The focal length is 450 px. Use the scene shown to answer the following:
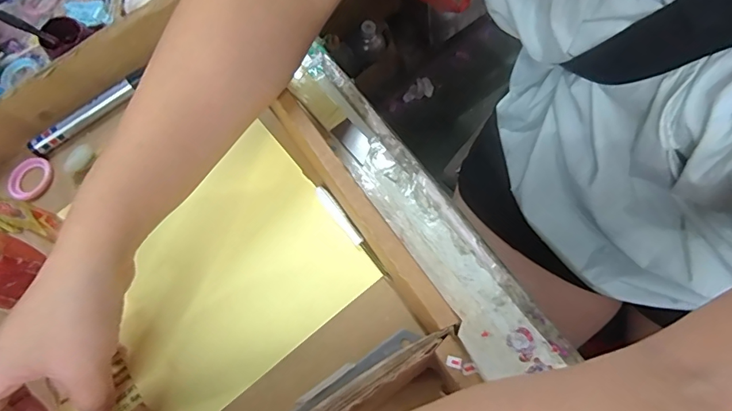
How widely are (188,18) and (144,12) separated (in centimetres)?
14.2

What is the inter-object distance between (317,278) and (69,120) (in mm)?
258

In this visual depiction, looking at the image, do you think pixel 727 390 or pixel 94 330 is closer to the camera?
pixel 727 390

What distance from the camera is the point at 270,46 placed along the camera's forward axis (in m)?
0.28

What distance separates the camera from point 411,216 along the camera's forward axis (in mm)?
320

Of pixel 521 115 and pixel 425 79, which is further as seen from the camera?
pixel 425 79

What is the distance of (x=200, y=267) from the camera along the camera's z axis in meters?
0.32

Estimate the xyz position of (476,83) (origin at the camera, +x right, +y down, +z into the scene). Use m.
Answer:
(0.285, -0.315, 1.169)

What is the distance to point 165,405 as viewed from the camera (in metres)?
0.29

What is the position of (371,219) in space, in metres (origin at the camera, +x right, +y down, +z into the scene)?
(0.003, 0.008, 0.262)

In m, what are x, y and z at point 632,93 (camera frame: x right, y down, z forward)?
(0.150, -0.063, 0.254)

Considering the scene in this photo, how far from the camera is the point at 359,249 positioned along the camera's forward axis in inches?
12.22

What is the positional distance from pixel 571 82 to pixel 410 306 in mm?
191

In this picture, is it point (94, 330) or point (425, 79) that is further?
point (425, 79)

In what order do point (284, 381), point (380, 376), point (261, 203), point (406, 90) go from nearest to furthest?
point (380, 376) < point (284, 381) < point (261, 203) < point (406, 90)

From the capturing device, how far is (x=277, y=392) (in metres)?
0.28

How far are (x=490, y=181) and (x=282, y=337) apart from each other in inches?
11.40

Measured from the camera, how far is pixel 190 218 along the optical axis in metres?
0.34

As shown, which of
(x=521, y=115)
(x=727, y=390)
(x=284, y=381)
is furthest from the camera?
(x=521, y=115)

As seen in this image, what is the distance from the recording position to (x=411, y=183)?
0.33 m

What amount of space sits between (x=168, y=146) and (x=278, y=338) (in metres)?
0.14

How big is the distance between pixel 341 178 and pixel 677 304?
0.954ft

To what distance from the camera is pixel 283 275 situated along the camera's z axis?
1.030ft
